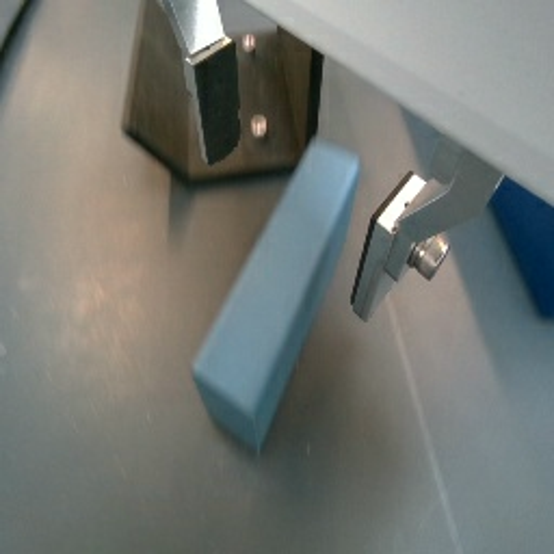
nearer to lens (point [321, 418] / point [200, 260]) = point [321, 418]
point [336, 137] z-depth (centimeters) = 22
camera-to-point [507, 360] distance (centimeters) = 16
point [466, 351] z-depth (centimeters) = 16
